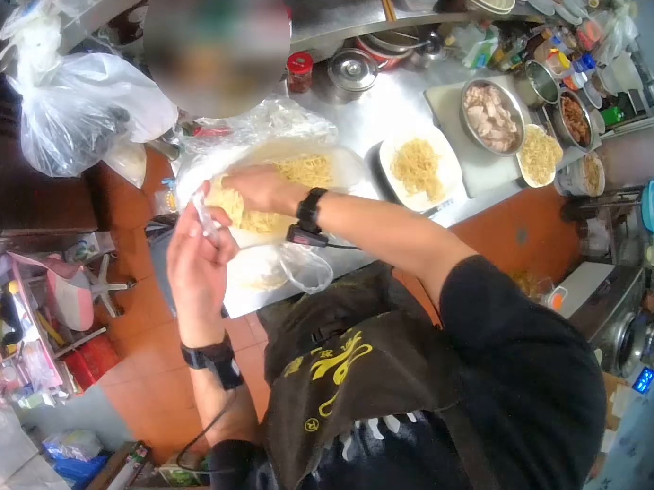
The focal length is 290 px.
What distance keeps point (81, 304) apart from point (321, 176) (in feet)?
4.50

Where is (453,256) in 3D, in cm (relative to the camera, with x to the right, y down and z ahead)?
(16.1, 1.5, 34.5)

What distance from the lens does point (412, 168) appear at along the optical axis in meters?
0.69

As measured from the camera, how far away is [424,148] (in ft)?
2.23

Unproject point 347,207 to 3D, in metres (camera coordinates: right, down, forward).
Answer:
(0.030, -0.054, 0.417)

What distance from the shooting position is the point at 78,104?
230 mm

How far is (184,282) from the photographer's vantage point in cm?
27.5

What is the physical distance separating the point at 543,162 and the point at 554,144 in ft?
0.27

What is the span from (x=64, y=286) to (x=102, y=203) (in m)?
0.57

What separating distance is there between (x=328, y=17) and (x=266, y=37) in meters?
0.14

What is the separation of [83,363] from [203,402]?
4.893 feet

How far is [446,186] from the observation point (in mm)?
742

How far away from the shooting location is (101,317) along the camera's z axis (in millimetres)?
1391

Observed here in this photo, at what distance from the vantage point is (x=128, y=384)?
4.414 ft

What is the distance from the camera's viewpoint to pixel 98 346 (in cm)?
129.0

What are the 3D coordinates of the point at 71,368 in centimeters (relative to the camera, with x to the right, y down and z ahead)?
(-139.4, 70.9, 102.9)

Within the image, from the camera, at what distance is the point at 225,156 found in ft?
2.08
